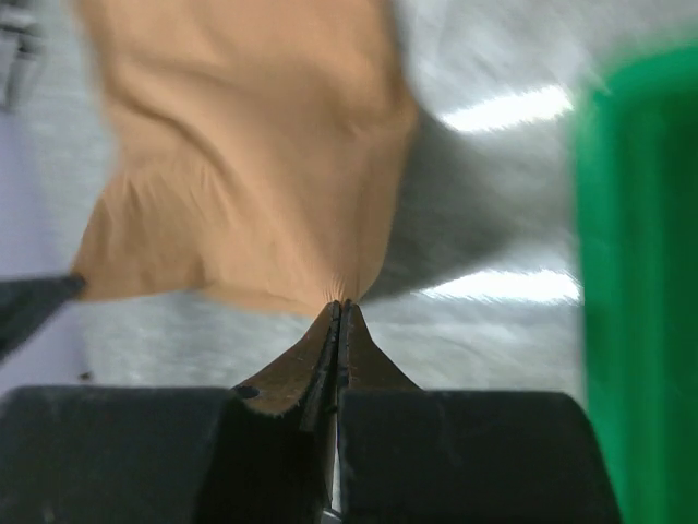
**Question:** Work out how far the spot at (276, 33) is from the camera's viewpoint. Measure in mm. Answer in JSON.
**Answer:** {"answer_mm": 257}

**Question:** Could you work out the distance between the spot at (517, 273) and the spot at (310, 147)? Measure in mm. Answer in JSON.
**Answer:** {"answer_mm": 135}

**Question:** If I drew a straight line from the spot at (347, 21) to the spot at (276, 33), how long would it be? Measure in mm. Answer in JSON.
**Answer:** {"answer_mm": 56}

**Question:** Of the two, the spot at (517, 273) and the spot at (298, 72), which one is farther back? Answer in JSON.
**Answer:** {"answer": "spot at (298, 72)"}

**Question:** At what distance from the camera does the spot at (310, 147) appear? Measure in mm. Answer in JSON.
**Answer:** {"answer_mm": 250}

